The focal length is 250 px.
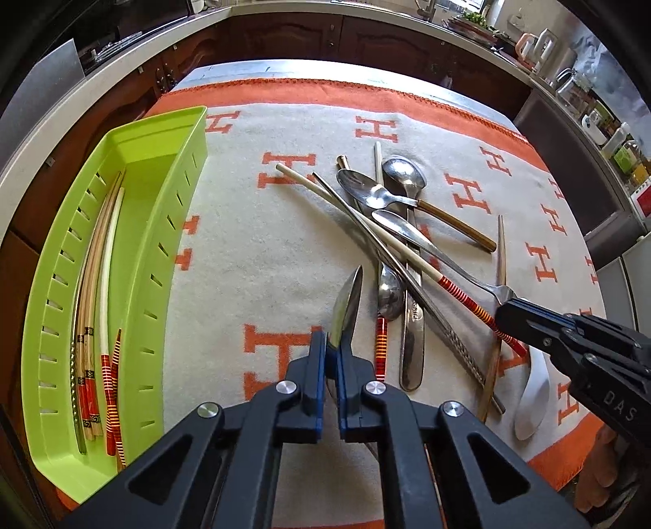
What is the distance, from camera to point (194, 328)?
13.5cm

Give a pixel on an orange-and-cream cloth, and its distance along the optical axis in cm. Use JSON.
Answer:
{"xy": [260, 252], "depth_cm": 15.9}

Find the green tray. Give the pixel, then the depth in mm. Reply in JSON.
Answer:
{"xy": [171, 227], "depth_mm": 139}

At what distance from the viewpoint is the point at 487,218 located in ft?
0.66

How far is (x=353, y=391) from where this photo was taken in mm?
76

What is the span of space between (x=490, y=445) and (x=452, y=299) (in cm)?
12.7

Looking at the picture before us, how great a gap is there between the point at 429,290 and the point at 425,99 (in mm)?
315

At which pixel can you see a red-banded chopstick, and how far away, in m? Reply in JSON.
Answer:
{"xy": [407, 256], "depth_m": 0.158}

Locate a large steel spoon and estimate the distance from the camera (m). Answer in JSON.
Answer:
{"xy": [346, 305], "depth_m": 0.135}

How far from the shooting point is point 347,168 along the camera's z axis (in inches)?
7.62

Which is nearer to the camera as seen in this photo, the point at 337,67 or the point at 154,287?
the point at 154,287

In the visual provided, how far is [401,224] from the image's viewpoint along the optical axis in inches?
6.63

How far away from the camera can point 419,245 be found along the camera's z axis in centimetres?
16.4

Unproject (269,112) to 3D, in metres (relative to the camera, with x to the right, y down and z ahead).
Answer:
(-0.060, -0.180, 0.227)

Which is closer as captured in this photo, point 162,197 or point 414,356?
point 162,197

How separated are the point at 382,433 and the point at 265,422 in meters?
0.04

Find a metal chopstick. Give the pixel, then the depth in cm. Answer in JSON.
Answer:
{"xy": [407, 280], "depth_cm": 15.2}

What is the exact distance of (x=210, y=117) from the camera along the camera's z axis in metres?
0.22

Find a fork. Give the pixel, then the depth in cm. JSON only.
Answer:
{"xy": [443, 260], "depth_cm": 16.1}

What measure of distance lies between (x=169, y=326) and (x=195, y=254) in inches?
2.04

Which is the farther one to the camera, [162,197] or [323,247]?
[323,247]

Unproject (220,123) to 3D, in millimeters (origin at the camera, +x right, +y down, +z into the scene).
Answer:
(-110, -162, 213)

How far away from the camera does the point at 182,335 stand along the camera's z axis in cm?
13.2
